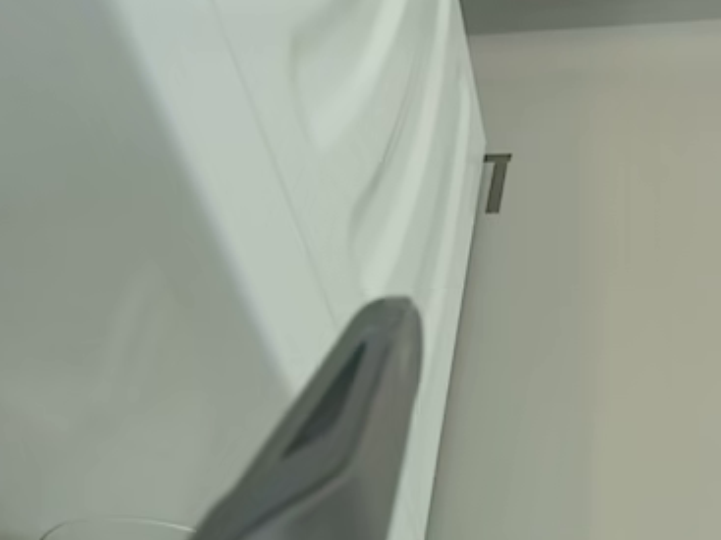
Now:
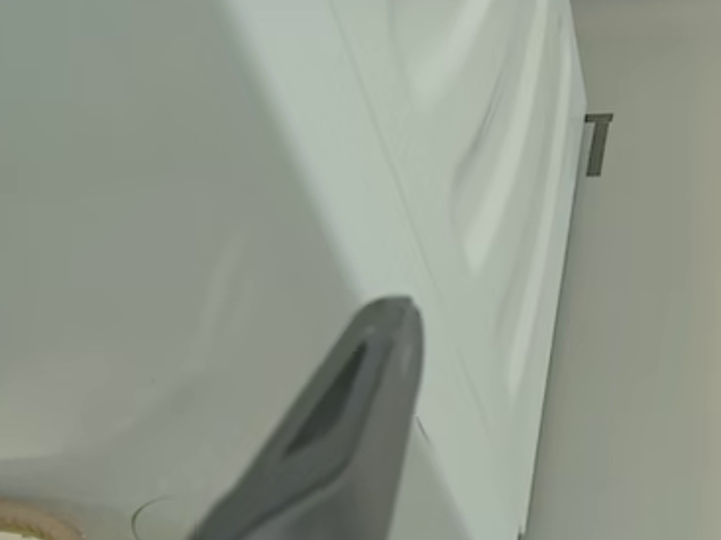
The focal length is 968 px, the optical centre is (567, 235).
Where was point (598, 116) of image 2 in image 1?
[496, 156]
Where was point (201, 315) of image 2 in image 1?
[111, 344]
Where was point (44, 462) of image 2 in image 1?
out of view
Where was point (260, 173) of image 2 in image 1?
[168, 214]
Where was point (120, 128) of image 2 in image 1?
[39, 173]
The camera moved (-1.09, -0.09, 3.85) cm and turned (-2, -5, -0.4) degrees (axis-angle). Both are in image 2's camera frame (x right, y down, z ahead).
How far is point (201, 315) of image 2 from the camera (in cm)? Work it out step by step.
Match in image 1: (111, 344)
Lens distortion: small
With the camera's turn undone = (111, 344) rotated by (2, 5, 0.4) degrees = (211, 304)
Disparity in y = 304 − 315 = -11 px
Pixels from centre = 304 − 235 = 69 px
Depth = (focal length × move down − pixels from centre × move ahead) / disparity = (968 × (-0.09) − 69 × 3.85) / (-11) = (-87.12 − 265.65) / (-11) = -352.77 / (-11) = 32.1 cm
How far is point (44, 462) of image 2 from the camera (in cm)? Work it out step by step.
Match in image 1: out of view, so can't triangulate
Depth ≈ 39.4 cm
